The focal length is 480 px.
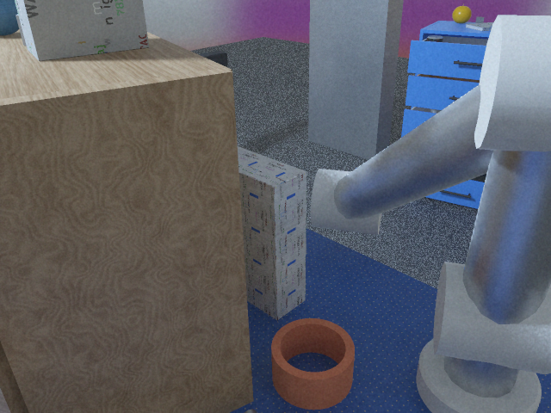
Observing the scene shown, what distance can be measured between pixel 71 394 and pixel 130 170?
0.21 meters

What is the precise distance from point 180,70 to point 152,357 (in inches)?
10.28

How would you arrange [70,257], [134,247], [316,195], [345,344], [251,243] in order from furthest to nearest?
[316,195] > [251,243] > [345,344] > [134,247] > [70,257]

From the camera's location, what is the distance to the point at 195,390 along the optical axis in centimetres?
49.3

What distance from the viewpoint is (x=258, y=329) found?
651 mm

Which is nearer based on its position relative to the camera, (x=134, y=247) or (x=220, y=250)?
(x=134, y=247)

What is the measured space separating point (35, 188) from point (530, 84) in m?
0.34

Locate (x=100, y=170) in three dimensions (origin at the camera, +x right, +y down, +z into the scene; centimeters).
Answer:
(-12.8, -2.6, 34.9)

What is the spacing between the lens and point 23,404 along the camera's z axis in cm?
40.8

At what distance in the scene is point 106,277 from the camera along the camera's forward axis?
0.39 meters

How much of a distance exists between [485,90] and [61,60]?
1.169 ft

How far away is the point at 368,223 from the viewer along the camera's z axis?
28.91 inches

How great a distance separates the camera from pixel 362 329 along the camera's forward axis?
2.116 feet

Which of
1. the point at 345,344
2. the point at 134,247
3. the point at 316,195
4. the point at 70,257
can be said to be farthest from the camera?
the point at 316,195

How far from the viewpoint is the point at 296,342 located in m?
0.60

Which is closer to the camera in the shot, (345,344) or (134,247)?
(134,247)

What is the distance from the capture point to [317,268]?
30.34 inches

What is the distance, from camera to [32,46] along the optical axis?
430 millimetres

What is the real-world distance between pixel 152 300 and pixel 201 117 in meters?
0.17

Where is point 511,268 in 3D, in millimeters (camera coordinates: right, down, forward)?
(203, 54, 411)

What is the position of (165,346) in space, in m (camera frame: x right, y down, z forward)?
(-0.103, 0.132, 0.449)

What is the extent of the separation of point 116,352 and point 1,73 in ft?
0.83
